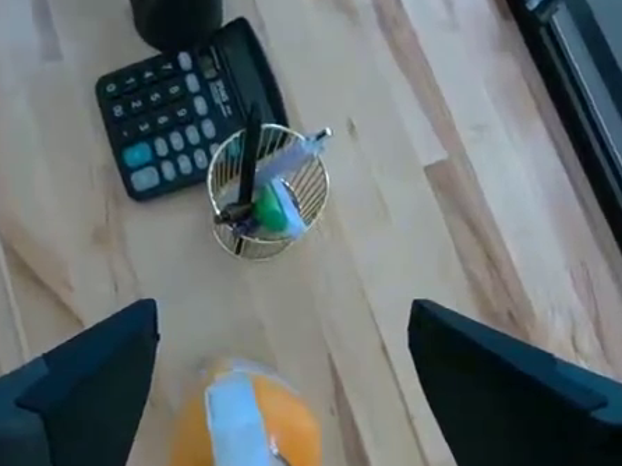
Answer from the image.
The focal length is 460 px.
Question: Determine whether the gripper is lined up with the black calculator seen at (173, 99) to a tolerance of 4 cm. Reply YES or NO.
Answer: NO

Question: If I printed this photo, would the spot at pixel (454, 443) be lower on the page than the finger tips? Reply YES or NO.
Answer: YES

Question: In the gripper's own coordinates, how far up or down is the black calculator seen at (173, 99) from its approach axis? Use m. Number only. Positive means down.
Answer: -0.038

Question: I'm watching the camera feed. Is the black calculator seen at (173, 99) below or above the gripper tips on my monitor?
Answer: above

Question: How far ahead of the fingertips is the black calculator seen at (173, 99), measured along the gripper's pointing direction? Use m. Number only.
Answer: 0.306

